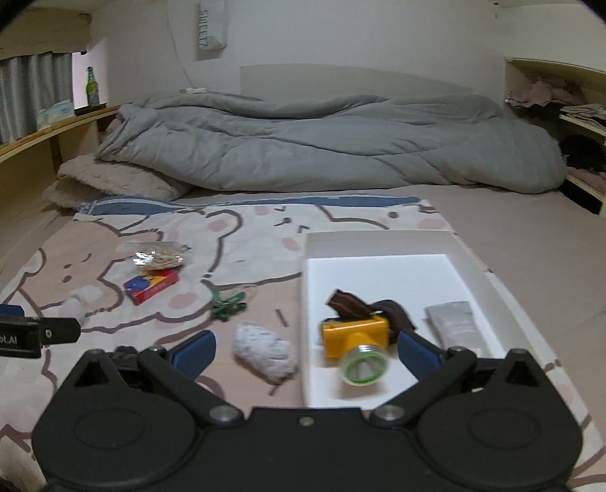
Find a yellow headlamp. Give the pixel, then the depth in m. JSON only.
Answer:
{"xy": [356, 343], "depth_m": 0.278}

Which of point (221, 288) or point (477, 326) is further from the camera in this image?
point (221, 288)

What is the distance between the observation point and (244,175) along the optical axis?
2.489 ft

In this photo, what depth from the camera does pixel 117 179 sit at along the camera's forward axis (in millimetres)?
638

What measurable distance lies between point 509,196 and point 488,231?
37.1 centimetres

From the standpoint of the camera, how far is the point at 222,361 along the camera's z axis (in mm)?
310

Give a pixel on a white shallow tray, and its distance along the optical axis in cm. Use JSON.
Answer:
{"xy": [383, 238], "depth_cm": 47.8}

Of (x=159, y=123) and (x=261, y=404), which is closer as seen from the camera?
(x=261, y=404)

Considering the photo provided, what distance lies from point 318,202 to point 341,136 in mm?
300

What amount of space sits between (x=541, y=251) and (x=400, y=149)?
0.51m

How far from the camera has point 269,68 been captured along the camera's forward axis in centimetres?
103.6

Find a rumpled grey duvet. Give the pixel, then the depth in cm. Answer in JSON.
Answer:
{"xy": [322, 148], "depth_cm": 79.1}

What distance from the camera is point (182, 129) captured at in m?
0.76

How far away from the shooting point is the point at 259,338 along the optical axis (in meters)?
0.30

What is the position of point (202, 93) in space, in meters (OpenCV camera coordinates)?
(-0.409, -0.648, 0.883)

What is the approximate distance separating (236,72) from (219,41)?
0.19 m

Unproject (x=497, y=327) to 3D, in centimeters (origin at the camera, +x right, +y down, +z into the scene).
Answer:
(26.0, 9.0, 32.0)

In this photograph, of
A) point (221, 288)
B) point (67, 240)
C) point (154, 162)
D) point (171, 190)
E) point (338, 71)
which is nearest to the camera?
point (221, 288)

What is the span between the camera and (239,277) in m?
0.45

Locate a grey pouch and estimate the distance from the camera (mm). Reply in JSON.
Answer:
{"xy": [457, 326], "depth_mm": 314}

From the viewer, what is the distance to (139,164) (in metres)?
0.68
